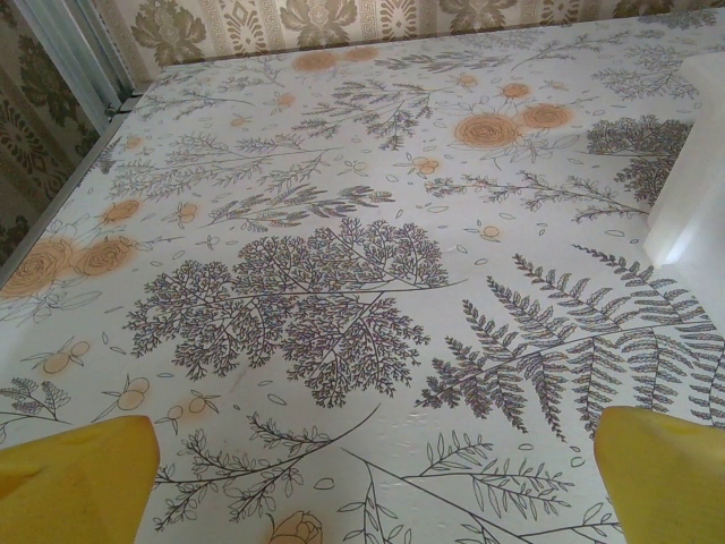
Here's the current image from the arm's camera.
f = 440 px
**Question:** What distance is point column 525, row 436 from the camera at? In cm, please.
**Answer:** Somewhere near 15.7 cm.

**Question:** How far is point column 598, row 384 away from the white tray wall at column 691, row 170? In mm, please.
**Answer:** Roughly 91 mm.

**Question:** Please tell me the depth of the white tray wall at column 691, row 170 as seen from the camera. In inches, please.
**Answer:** I'd say 6.7 in.

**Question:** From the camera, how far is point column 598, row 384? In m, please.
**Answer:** About 0.166 m.

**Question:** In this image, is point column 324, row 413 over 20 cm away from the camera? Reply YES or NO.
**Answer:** NO

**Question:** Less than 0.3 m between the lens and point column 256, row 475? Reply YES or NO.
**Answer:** YES

